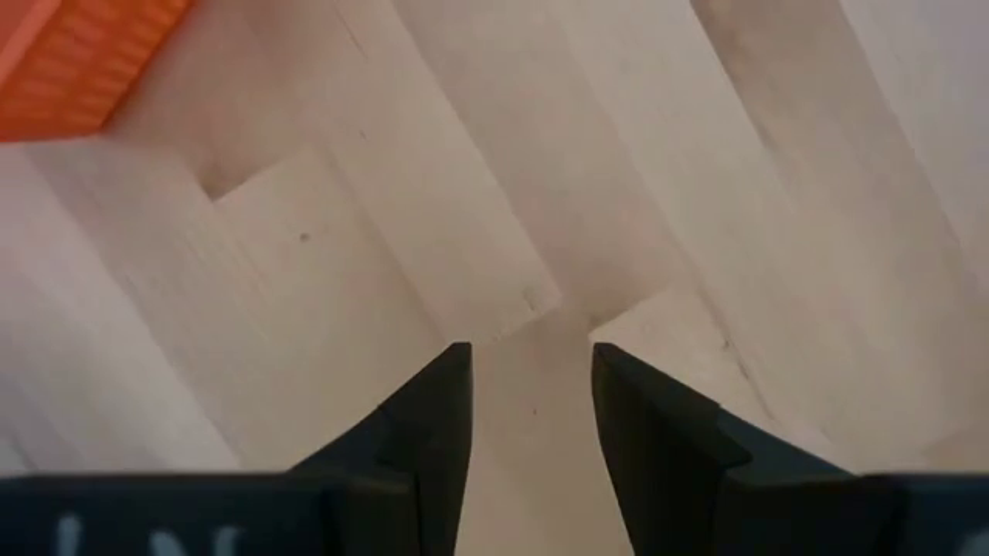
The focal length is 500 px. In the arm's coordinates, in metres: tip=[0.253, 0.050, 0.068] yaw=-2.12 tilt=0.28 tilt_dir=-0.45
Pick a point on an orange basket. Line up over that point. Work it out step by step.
Orange basket: at (81, 45)
Where the gripper would land: (526, 310)
Gap right in the image ≈ -0.129 m
Gap up in the image ≈ 0.083 m
Image right, in the arm's axes = (cos(yaw), sin(yaw)) = (cos(-2.12), sin(-2.12)) = (-0.522, -0.853)
Image up, in the arm's axes = (-sin(yaw), cos(yaw)) = (0.853, -0.522)
Move = gap right × image right + gap up × image up = -0.129 × (-0.522, -0.853) + 0.083 × (0.853, -0.522) = (0.138, 0.067) m
Target = tip + move = (0.253, 0.050) + (0.138, 0.067) = (0.391, 0.117) m
Length of the move = √(0.138² + 0.067²) = 0.153 m
Lined up before moving (within 0.02 m)? 0.153 ≥ 0.02, so no
